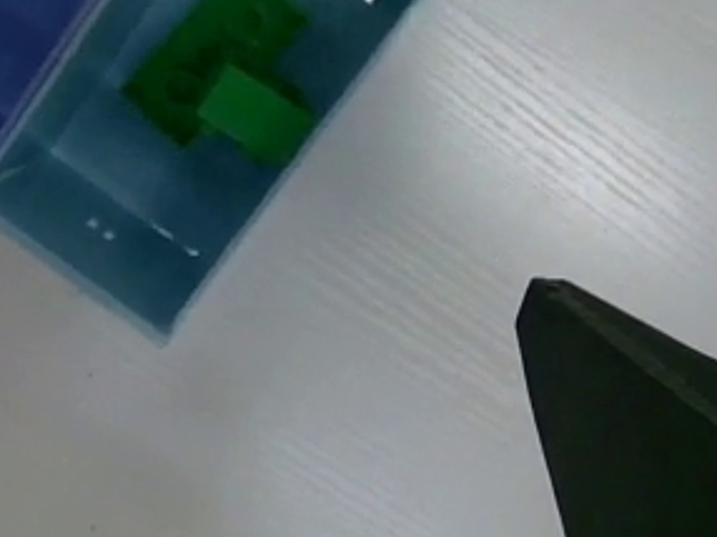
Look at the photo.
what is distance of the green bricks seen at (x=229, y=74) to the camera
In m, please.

0.294m

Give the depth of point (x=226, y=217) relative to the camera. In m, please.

0.341m

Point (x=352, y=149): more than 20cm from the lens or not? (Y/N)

Y

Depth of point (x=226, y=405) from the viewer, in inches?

14.9in

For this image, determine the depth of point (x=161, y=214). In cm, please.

35.4cm

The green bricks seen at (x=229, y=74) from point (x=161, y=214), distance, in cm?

7.9cm

